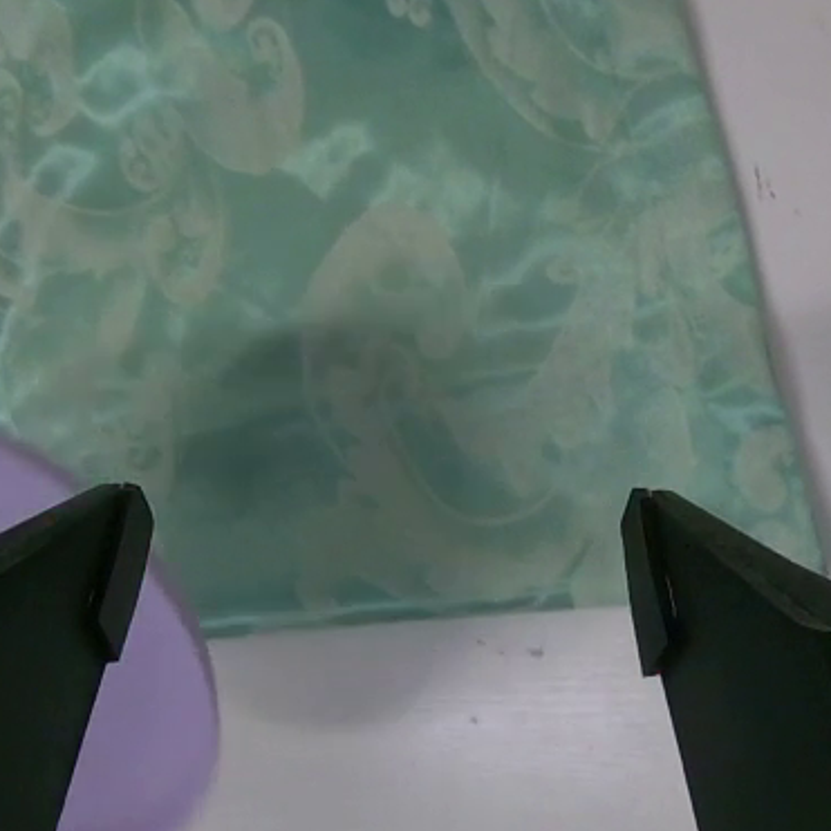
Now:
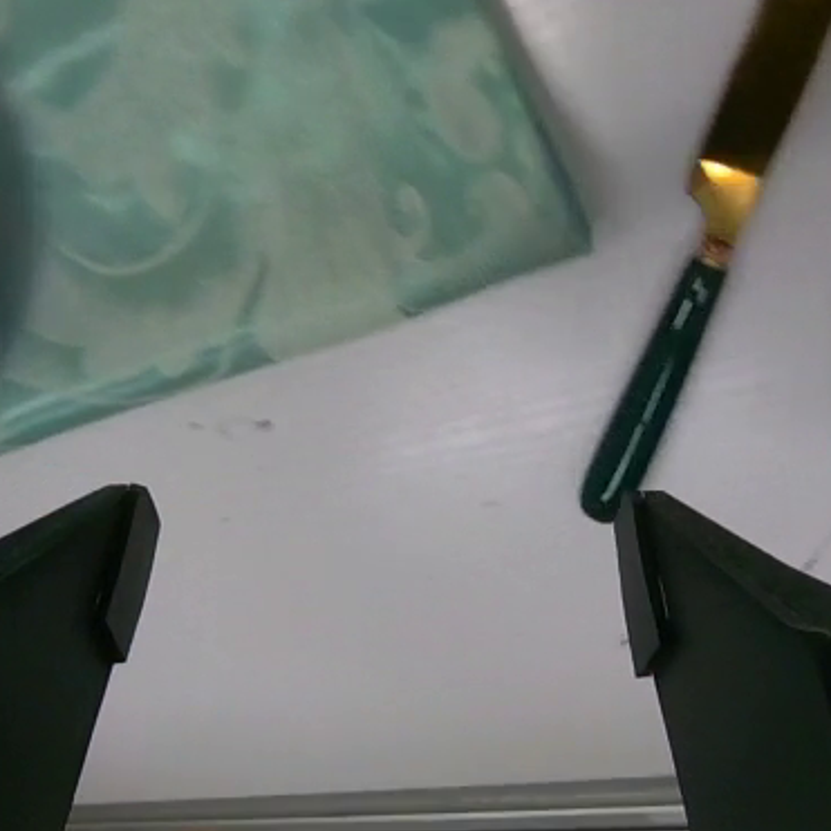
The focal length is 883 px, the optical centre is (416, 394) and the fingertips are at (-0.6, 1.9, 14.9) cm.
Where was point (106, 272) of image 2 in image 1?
[463, 519]
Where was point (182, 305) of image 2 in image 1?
[520, 555]
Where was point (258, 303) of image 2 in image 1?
[578, 566]
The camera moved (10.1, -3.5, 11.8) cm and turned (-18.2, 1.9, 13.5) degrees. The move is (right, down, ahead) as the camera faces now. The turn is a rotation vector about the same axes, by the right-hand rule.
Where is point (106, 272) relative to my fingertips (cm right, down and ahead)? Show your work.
In image 1: (463, 519)
Lens distortion: small
With the camera's turn undone = (463, 519) rotated by (18.2, -1.9, -13.5) degrees = (429, 228)
Shift in x = 429 − 106 = 323 px
Pixels from centre = 429 − 416 = 13 px
Depth = (focal length × move right − pixels from centre × move ahead) / shift = (883 × 10.1 − 13 × 11.8) / 323 = (8918.3 − 153.4) / 323 = 8764.9 / 323 = 27.1 cm
Right of the camera = (x − centre x) × depth / focal length = (106 − 416) × 27.1 / 883 = -9.5 cm
Down from the camera = (y − centre y) × depth / focal length = (272 − 394) × 27.1 / 883 = -3.7 cm
From the fingertips = (right, down, depth) − fingertips = (-9.5, -3.7, 27.1) − (-0.6, 1.9, 14.9) = (-8.9, -5.6, 12.2) cm
Between the fingers? no
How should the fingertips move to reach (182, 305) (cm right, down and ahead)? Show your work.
In image 1: (520, 555)
Lens distortion: small
With the camera's turn undone = (520, 555) rotated by (18.2, -1.9, -13.5) degrees = (492, 249)
Shift in x = 492 − 182 = 310 px
Pixels from centre = 492 − 416 = 76 px
Depth = (focal length × move right − pixels from centre × move ahead) / shift = (883 × 10.1 − 76 × 11.8) / 310 = (8918.3 − 896.8) / 310 = 8021.5 / 310 = 25.9 cm
Right of the camera = (x − centre x) × depth / focal length = (182 − 416) × 25.9 / 883 = -6.9 cm
Down from the camera = (y − centre y) × depth / focal length = (305 − 394) × 25.9 / 883 = -2.6 cm
From the fingertips = (right, down, depth) − fingertips = (-6.9, -2.6, 25.9) − (-0.6, 1.9, 14.9) = (-6.3, -4.5, 11.0) cm
Between the fingers? no
